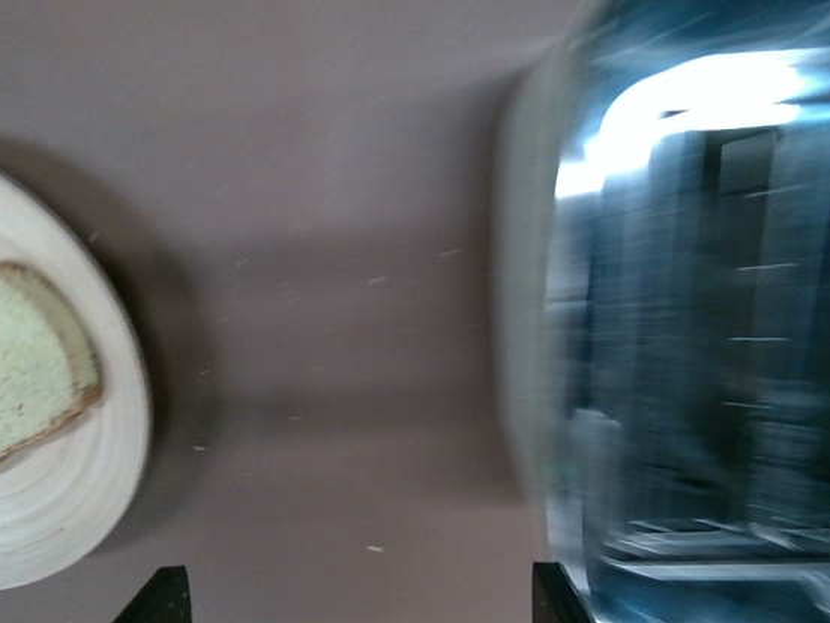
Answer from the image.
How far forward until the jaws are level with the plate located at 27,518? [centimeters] Roughly 23.3 centimeters ahead of the tips.
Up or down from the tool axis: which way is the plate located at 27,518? Go down.
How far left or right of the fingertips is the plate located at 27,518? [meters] 0.247 meters to the left.
